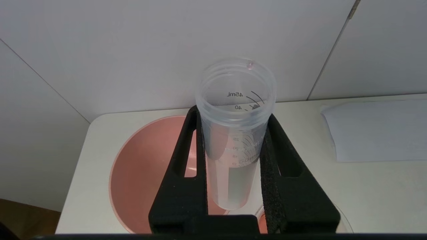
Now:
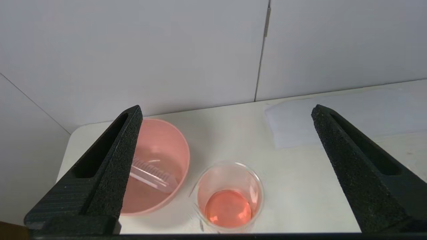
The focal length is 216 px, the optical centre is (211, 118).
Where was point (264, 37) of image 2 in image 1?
[348, 19]
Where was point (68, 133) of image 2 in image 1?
[88, 122]
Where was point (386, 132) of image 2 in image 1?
out of view
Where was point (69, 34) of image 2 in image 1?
[96, 1]
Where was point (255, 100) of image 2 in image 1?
[308, 98]
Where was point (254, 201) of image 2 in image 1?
hidden
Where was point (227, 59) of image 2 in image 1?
[290, 47]
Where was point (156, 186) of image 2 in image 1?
hidden
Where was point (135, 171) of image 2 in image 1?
hidden
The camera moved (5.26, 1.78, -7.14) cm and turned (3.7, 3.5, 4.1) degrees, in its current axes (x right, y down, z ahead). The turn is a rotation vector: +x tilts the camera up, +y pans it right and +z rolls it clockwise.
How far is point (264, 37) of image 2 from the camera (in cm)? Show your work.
In image 1: (348, 19)
Lens distortion: small
Corrected for the turn = (348, 19) rotated by (-3.7, -3.5, -4.1) degrees = (320, 30)
Disparity in x = 320 - 264 = 56 px
Pixels from centre = 320 - 211 = 109 px
Depth = (focal length * move right - pixels from centre * move ahead) / disparity = (216 * 5.26 - 109 * (-7.14)) / 56 = (1136.16 - (-778.26)) / 56 = 1914.42 / 56 = 34.2 cm
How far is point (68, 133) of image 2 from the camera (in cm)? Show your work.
In image 1: (88, 122)
Lens distortion: small
Corrected for the turn = (88, 122) rotated by (-3.7, -3.5, -4.1) degrees = (70, 146)
Disparity in y = 146 - 133 = 13 px
Pixels from centre = 146 - 118 = 28 px
Depth = (focal length * move down - pixels from centre * move ahead) / disparity = (216 * 1.78 - 28 * (-7.14)) / 13 = (384.48 - (-199.92)) / 13 = 584.4 / 13 = 45.0 cm
